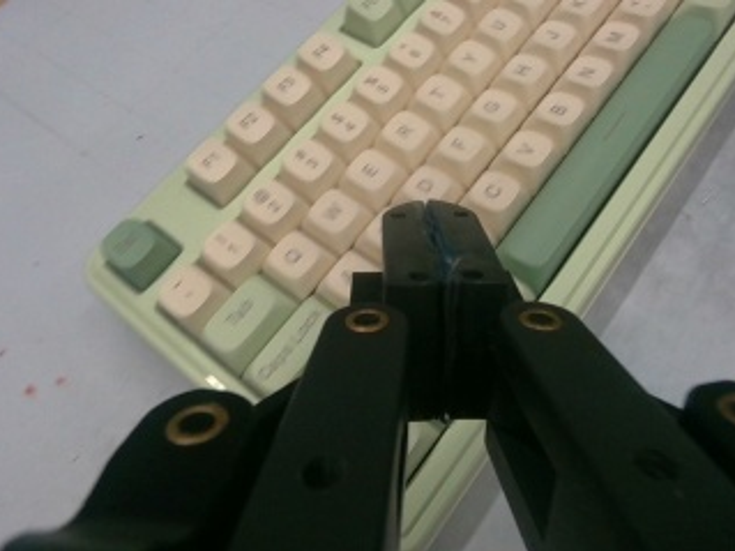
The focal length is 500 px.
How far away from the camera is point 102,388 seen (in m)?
0.19

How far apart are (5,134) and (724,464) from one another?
12.60 inches

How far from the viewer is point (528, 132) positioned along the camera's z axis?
0.518ft

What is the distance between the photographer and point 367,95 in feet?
0.57

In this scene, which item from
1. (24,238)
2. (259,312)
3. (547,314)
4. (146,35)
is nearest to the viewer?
(547,314)

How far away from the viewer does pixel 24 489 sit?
0.18 m

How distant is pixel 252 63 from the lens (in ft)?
0.81

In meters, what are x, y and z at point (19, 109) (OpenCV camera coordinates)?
(-0.180, -0.086, 0.270)

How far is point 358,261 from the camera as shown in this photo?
0.15m

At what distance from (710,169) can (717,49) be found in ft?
0.14

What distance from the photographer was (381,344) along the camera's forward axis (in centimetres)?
7.3

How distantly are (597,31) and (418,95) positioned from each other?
0.07 metres

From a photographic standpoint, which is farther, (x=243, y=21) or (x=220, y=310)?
(x=243, y=21)

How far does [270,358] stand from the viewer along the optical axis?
143 mm

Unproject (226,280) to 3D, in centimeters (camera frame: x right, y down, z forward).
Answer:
(-4.3, 0.1, 15.7)

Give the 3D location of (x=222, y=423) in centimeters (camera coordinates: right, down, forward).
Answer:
(-1.8, 1.8, 6.3)

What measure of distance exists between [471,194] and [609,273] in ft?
0.17

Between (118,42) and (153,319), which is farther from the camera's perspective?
(118,42)

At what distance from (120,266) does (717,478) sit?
160mm

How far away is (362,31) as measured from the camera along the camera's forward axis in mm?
190

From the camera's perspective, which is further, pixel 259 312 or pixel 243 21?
pixel 243 21

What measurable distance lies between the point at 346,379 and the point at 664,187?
144 mm

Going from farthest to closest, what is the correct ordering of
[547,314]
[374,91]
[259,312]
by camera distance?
[374,91] > [259,312] > [547,314]
